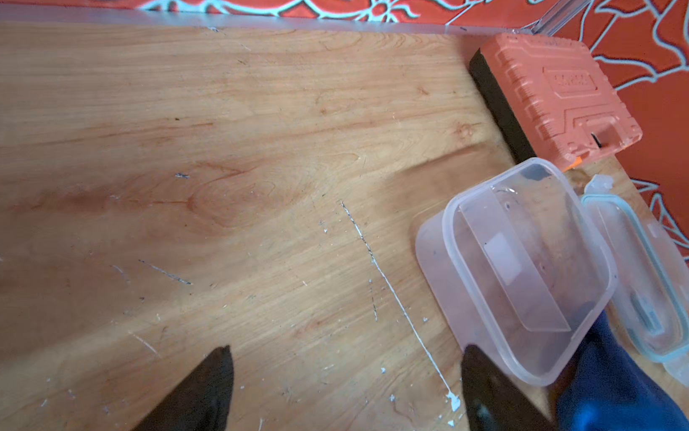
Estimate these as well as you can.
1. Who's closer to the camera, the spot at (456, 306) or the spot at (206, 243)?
The spot at (206, 243)
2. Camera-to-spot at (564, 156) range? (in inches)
13.0in
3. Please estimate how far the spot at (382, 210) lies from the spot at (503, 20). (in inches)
19.9in
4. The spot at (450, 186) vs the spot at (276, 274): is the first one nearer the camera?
No
